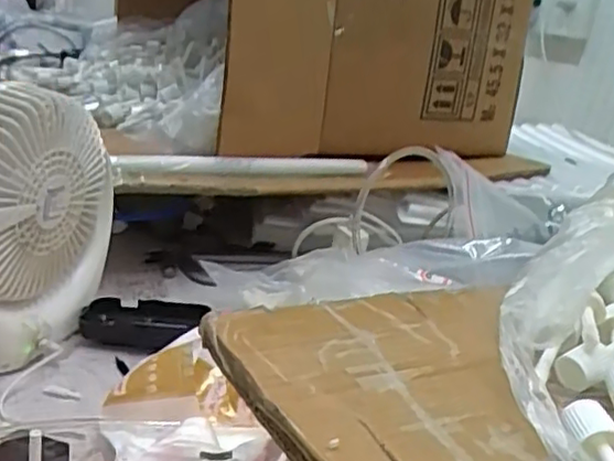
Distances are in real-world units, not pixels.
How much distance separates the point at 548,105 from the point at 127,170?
1.055m

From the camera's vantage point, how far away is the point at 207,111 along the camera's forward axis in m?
0.735

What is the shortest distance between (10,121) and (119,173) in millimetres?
169

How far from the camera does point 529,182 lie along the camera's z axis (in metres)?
0.919

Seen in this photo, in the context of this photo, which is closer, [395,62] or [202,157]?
[202,157]

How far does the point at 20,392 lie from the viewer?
51.8 centimetres

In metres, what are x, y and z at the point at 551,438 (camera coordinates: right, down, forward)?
(0.093, 0.079, 0.272)

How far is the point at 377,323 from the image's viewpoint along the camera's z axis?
38.3 cm

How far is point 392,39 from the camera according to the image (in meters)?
0.906

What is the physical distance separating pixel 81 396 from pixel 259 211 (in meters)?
0.404

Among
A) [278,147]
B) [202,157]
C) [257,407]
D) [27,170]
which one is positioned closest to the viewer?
[257,407]

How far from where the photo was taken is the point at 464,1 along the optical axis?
0.893 metres

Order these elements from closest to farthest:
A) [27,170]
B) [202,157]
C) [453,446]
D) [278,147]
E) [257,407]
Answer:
[453,446] < [257,407] < [27,170] < [202,157] < [278,147]

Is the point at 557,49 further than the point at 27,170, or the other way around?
the point at 557,49

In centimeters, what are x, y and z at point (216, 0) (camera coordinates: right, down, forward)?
(-13.3, -33.8, 102.9)

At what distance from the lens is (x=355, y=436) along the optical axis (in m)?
0.278

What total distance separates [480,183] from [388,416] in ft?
1.735

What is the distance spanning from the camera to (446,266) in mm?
656

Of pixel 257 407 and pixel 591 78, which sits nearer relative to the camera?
pixel 257 407

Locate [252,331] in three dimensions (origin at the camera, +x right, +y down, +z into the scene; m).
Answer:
(-0.028, 0.052, 0.360)

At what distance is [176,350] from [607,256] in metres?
0.285

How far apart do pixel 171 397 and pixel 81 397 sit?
0.292 ft

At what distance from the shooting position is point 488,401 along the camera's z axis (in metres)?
0.314
